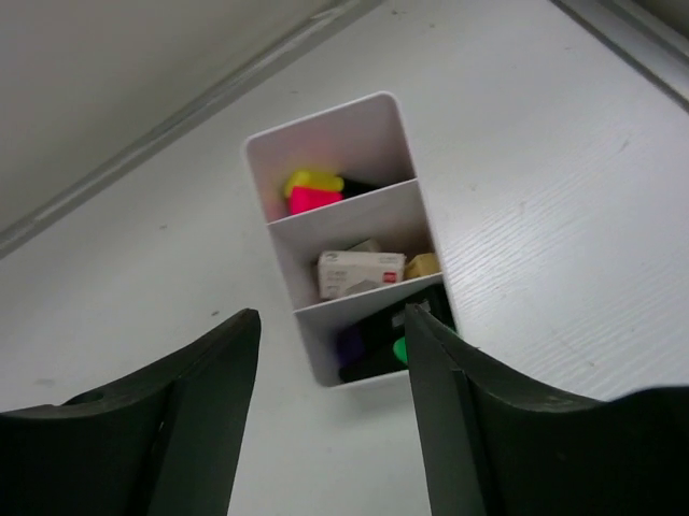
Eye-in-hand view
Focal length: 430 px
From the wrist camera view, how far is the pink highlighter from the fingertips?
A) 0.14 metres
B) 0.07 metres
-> A
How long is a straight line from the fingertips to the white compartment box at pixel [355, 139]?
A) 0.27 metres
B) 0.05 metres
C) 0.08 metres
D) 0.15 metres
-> D
